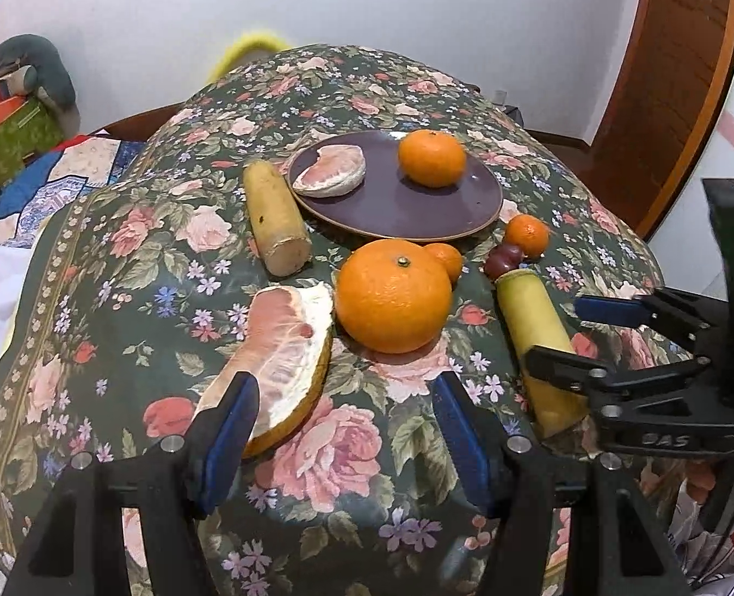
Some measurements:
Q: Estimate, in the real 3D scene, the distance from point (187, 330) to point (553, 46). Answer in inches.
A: 83.8 in.
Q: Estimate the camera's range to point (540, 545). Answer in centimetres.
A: 4.3 cm.
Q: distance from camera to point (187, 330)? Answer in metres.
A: 0.178 m.
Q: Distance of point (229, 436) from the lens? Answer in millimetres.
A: 82 mm.
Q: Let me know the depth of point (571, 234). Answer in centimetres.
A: 29.5 cm.
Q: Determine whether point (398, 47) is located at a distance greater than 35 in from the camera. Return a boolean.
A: True
